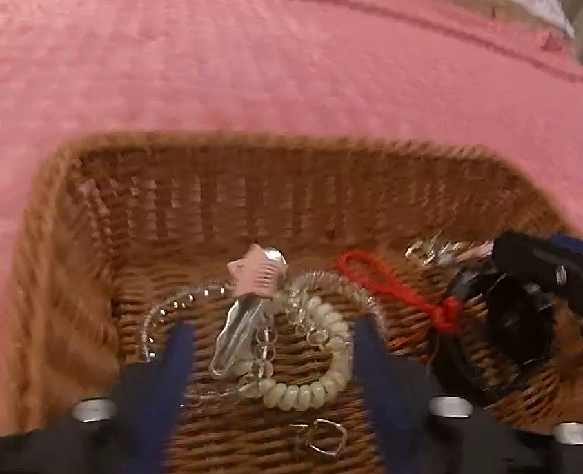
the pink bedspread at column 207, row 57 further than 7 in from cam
yes
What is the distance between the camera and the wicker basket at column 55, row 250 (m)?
0.13
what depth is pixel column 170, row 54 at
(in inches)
16
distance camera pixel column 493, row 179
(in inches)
10
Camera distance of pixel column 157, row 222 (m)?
0.19
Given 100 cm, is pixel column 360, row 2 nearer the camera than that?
yes
